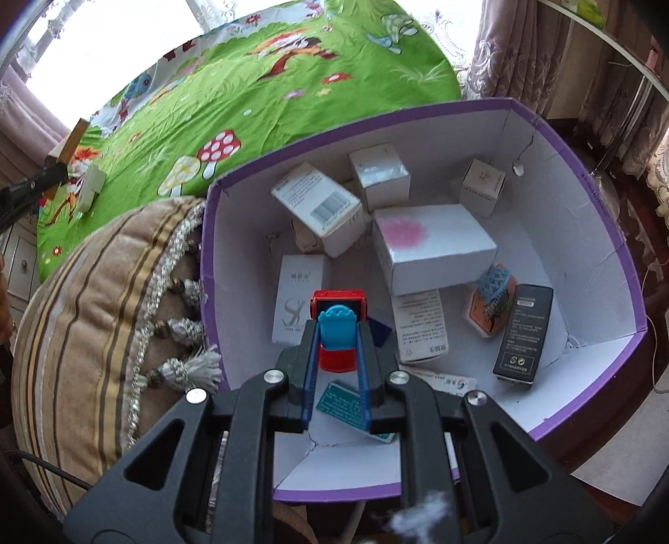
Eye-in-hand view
Checking: how far is the barcode carton at 330,212 from the purple-rimmed box at 554,231?
a) 11 cm
b) 45 cm
c) 93 cm
d) 22 cm
d) 22 cm
Could you tell me whether the barcode carton at 330,212 would fit into a gap 9.8 cm wide?
a) Yes
b) No
a) Yes
Give me a length estimate for the barcode carton at 330,212.
a) 5 cm
b) 8 cm
b) 8 cm
